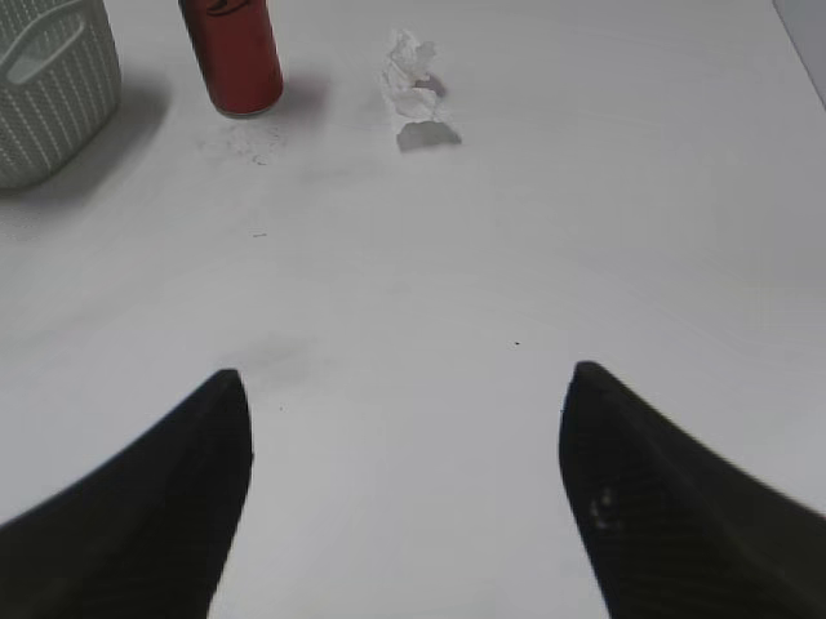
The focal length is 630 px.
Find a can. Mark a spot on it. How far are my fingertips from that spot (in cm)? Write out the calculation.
Where the fingertips would meet: at (409, 418), depth ≈ 12.1 cm
Can: at (232, 52), depth ≈ 40.0 cm
Forward = object depth − fingertip depth = 40.0 − 12.1 = 27.9 cm
Right of the fingertips ≈ -11.4 cm
Down from the fingertips ≈ -17.2 cm
Straight-line distance = √(forward² + right² + down²) = √(27.9² + (-11.4)² + (-17.2)²) = 34.7 cm
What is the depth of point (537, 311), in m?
0.337
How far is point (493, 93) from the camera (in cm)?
44.4
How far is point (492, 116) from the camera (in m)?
0.431
